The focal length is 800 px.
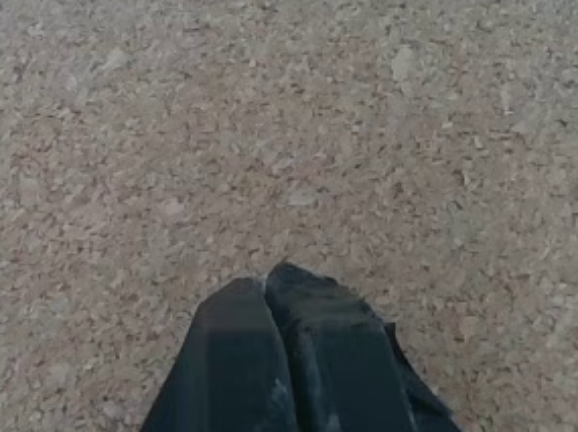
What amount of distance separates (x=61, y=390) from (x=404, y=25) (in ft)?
0.28

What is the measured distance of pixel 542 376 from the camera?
3.93 inches

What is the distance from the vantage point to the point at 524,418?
0.10 metres

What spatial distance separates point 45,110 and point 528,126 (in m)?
0.08

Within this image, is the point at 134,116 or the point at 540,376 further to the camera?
the point at 134,116

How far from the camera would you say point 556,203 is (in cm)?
11.6

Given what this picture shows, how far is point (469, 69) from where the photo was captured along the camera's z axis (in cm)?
13.3

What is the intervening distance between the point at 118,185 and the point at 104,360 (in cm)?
2.9

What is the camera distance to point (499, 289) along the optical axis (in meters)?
0.11

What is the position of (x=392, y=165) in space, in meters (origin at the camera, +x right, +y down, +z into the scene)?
(0.015, -0.007, 0.121)

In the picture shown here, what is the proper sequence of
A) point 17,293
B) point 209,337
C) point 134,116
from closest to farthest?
point 209,337 → point 17,293 → point 134,116

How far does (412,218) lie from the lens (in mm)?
115

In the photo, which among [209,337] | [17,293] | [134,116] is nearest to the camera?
[209,337]

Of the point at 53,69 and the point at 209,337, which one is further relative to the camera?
the point at 53,69

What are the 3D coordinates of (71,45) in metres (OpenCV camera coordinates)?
(-0.038, -0.030, 0.140)

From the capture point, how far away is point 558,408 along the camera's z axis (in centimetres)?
9.7

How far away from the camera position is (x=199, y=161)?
0.400 feet

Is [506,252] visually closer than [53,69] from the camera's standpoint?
Yes

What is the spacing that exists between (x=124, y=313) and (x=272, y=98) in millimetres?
44

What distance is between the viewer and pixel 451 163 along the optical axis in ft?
0.40

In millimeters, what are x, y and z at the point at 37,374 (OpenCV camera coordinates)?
(-32, 21, 100)

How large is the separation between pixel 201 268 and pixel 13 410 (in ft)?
0.10

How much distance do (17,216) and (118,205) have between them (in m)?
0.01
